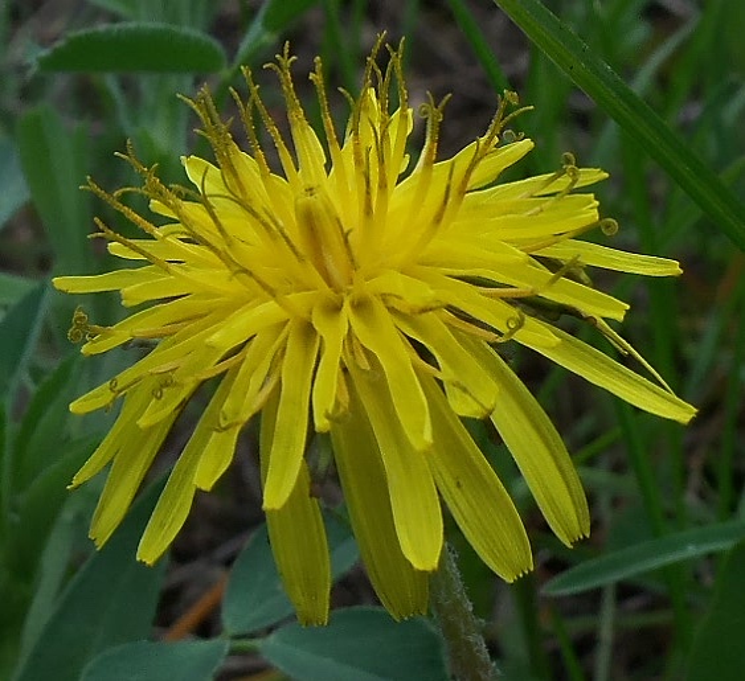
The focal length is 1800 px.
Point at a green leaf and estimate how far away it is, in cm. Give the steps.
Location: (134, 50)
Edges: (39, 54), (221, 49)
Apparent size = √((221 − 39)² + (54 − 49)²) = 182 px
True size ≈ 1.3 cm
Depth = focal length × true size / apparent size = 1800 × 1.3 / 182 = 12.9 cm
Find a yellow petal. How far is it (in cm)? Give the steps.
Location: (297, 533)
Edges: (267, 403), (318, 623)
Apparent size = √((318 − 267)² + (623 − 403)²) = 226 px
True size ≈ 1.2 cm
Depth = focal length × true size / apparent size = 1800 × 1.2 / 226 = 9.6 cm
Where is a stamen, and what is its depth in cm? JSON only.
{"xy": [273, 131], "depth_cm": 10.9}
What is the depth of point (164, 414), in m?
0.10
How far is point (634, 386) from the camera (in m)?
0.10
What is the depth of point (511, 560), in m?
0.10
